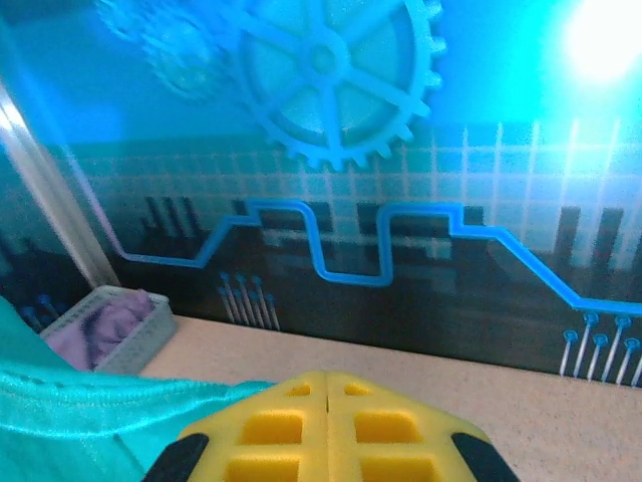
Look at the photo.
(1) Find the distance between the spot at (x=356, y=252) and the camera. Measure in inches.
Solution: 24.5 in
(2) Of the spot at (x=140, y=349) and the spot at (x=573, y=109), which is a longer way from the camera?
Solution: The spot at (x=140, y=349)
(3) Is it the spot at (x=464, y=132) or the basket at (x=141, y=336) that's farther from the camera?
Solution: The basket at (x=141, y=336)
